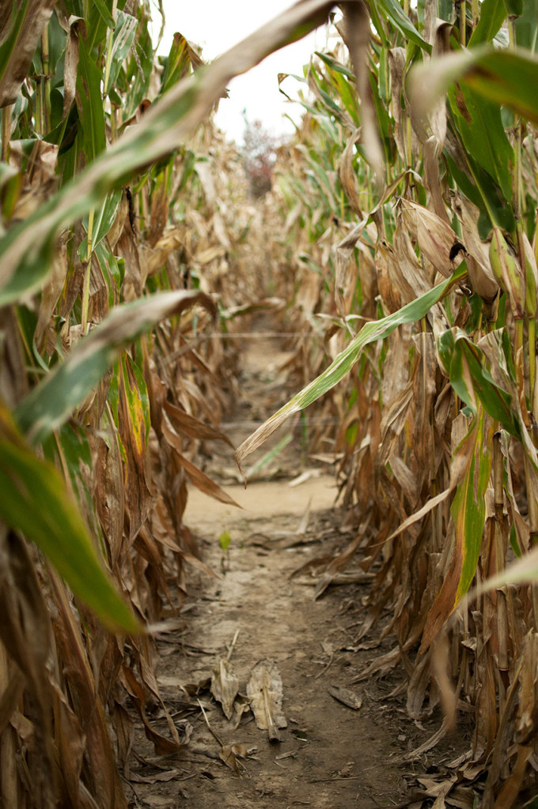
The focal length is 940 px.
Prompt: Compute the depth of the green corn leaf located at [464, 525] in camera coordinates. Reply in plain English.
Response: Roughly 4.9 ft from the viewpoint.

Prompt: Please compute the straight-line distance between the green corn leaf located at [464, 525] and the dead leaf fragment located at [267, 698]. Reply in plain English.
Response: approx 2.4 ft

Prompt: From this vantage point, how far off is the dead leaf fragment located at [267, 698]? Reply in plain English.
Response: Roughly 6.6 ft from the viewpoint.

